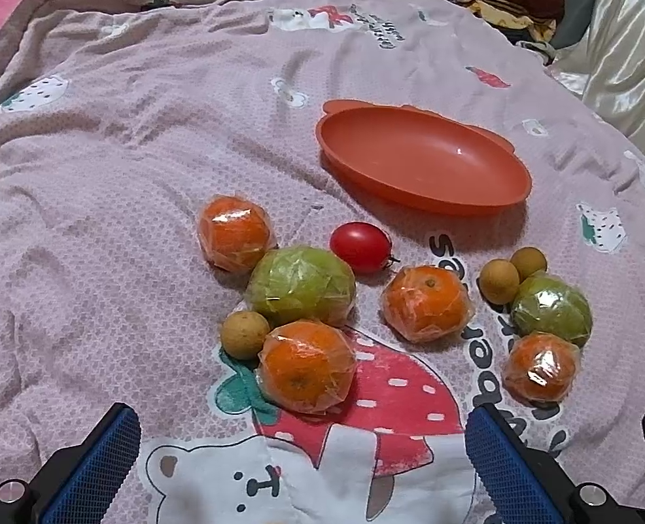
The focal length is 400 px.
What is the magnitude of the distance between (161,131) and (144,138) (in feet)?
0.042

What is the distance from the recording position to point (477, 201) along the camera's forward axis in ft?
0.893

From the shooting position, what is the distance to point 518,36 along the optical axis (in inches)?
57.41

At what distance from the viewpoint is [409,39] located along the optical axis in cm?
51.6

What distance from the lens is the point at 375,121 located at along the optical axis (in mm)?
311

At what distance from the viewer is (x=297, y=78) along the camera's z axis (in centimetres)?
34.9

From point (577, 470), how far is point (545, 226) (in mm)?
176

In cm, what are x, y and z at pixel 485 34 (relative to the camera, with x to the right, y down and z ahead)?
(34.2, -48.1, 69.8)

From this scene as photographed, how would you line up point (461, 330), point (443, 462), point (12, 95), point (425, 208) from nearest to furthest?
point (443, 462) < point (461, 330) < point (425, 208) < point (12, 95)

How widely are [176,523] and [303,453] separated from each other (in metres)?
0.061

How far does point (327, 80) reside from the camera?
1.164 ft

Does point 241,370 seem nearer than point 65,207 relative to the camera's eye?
Yes

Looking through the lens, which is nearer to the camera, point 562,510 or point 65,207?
point 562,510

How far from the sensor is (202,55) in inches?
13.64

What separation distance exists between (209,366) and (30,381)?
0.285ft

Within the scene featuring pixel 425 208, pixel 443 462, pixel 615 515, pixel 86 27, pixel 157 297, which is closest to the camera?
pixel 615 515

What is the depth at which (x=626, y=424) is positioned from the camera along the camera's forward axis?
0.190m

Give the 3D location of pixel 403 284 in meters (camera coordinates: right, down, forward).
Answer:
(0.039, 0.010, 0.194)

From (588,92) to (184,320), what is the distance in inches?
63.20

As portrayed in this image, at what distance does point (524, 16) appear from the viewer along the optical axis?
1429mm

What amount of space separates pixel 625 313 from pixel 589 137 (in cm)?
29.8

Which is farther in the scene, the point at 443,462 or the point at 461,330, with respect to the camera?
the point at 461,330

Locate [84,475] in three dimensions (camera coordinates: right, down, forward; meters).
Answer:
(-0.051, 0.045, 0.067)
